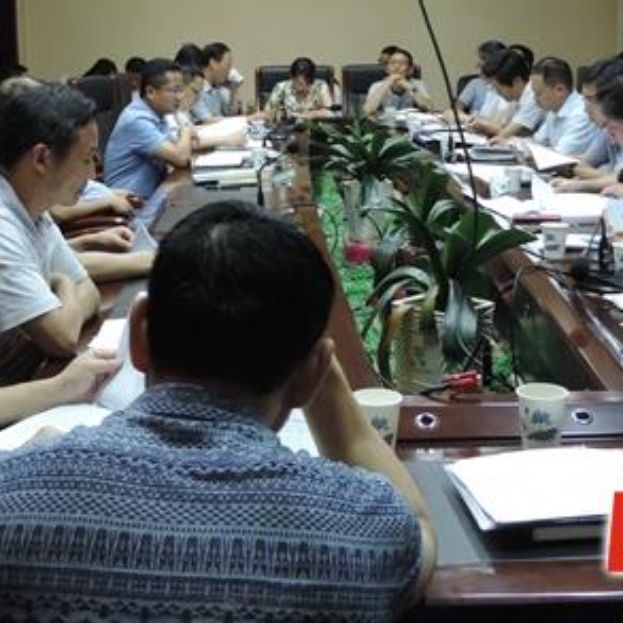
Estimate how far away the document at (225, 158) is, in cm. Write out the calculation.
Edge pixels: (193, 160), (250, 157)
Physical span ≈ 26.0 cm
Span in the image = √((250 − 193)² + (160 − 157)²) = 57 px
Focal length ≈ 1180 px
Depth = focal length × physical span ÷ span in the image = 1180 × 26.0 ÷ 57 = 538.2 cm
